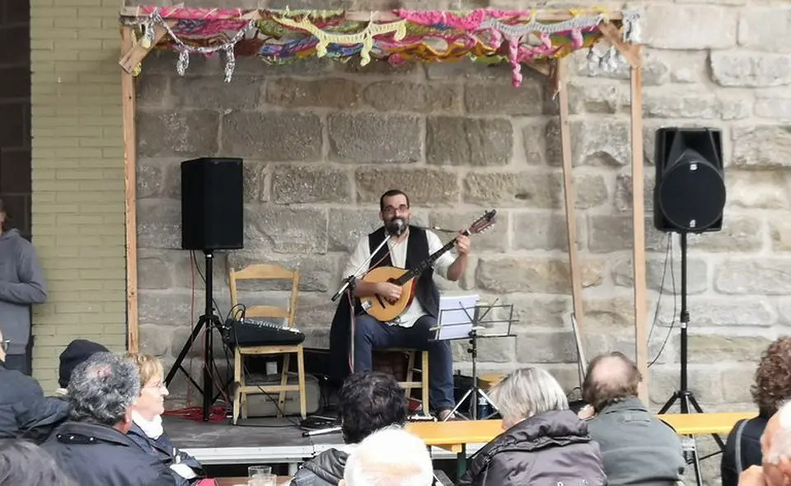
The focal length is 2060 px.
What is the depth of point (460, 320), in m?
10.95
